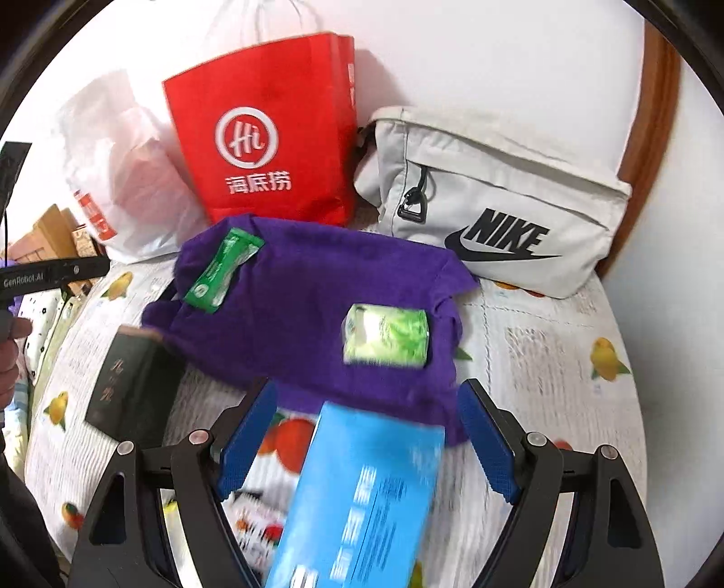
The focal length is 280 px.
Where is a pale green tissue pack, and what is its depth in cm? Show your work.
Pixel: (384, 334)
Opposite edges: (343, 333), (429, 339)
Apparent size = √((429 − 343)² + (339 − 333)²) = 86 px
Physical size ≈ 8.0 cm
Distance = focal length × physical size ÷ apparent size = 280 × 8.0 ÷ 86 = 26.0 cm
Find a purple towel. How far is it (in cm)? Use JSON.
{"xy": [307, 307], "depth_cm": 29.8}
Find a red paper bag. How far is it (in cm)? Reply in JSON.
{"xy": [267, 135], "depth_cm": 26.4}
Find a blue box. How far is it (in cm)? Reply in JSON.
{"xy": [362, 497], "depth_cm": 14.0}
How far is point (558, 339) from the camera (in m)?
0.274
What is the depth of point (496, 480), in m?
0.067
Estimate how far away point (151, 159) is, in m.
0.272
